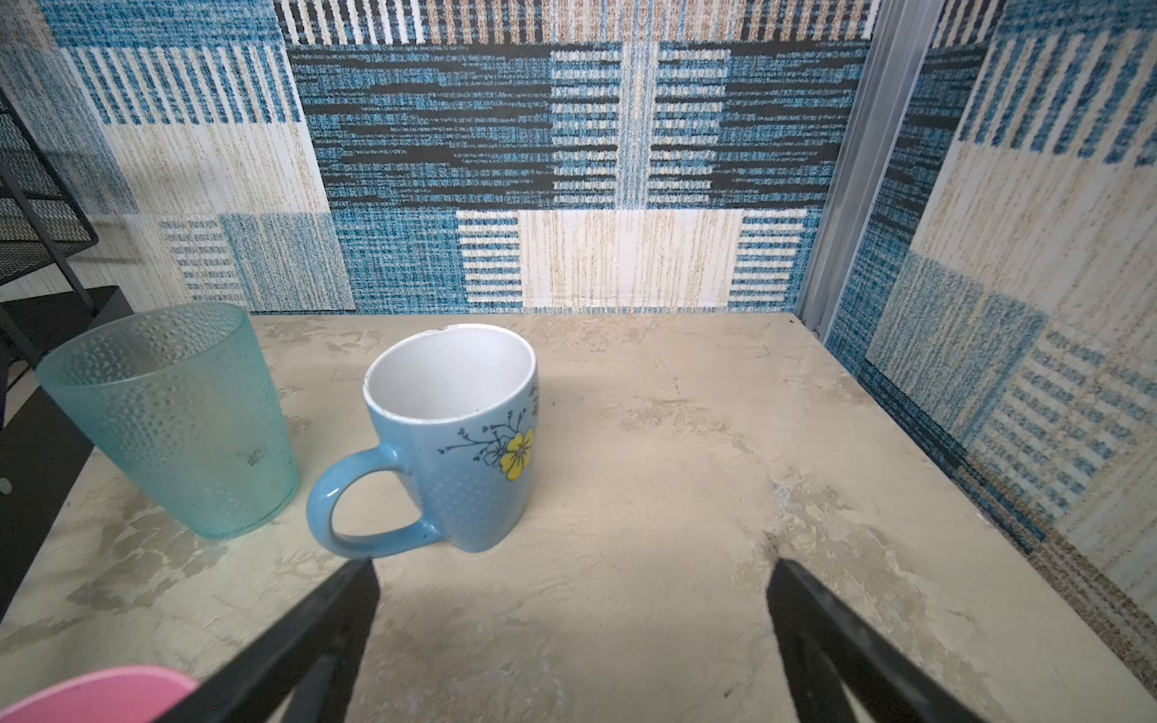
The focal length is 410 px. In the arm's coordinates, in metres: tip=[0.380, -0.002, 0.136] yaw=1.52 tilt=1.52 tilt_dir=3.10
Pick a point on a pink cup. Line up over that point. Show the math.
Pink cup: pixel (130, 694)
Spot straight below the gripper: below the picture
Error right in the picture ~ -0.128 m
Error up in the picture ~ -0.002 m
Picture right, in the arm's axes = (cos(yaw), sin(yaw)) = (cos(1.52), sin(1.52)) = (0.051, 0.999)
Picture up, in the arm's axes = (-sin(yaw), cos(yaw)) = (-0.999, 0.051)
Move = error right * picture right + error up * picture up = -0.128 * (0.051, 0.999) + (-0.002) * (-0.999, 0.051) = (-0.005, -0.128) m
Target = tip + move = (0.380, -0.002) + (-0.005, -0.128) = (0.375, -0.130) m
Length of the move = sqrt((-0.005)**2 + (-0.128)**2) = 0.128 m
Lined up before the move (within 0.02 m)? 0.128 >= 0.02, so no
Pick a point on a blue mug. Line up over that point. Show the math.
Blue mug: pixel (452, 385)
Spot straight below the gripper: below the picture
Error right in the picture ~ -0.077 m
Error up in the picture ~ 0.150 m
Picture right, in the arm's axes = (cos(yaw), sin(yaw)) = (cos(1.52), sin(1.52)) = (0.051, 0.999)
Picture up, in the arm's axes = (-sin(yaw), cos(yaw)) = (-0.999, 0.051)
Move = error right * picture right + error up * picture up = -0.077 * (0.051, 0.999) + 0.150 * (-0.999, 0.051) = (-0.154, -0.069) m
Target = tip + move = (0.380, -0.002) + (-0.154, -0.069) = (0.226, -0.071) m
Length of the move = sqrt((-0.154)**2 + (-0.069)**2) = 0.169 m
Lined up before the move (within 0.02 m)? 0.169 >= 0.02, so no
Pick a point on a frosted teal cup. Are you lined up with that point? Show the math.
Frosted teal cup: pixel (163, 385)
Spot straight below the gripper: below the picture
Error right in the picture ~ -0.190 m
Error up in the picture ~ 0.096 m
Picture right, in the arm's axes = (cos(yaw), sin(yaw)) = (cos(1.52), sin(1.52)) = (0.051, 0.999)
Picture up, in the arm's axes = (-sin(yaw), cos(yaw)) = (-0.999, 0.051)
Move = error right * picture right + error up * picture up = -0.190 * (0.051, 0.999) + 0.096 * (-0.999, 0.051) = (-0.106, -0.185) m
Target = tip + move = (0.380, -0.002) + (-0.106, -0.185) = (0.274, -0.187) m
Length of the move = sqrt((-0.106)**2 + (-0.185)**2) = 0.213 m
Lined up (within 0.02 m)? 0.213 >= 0.02, so no
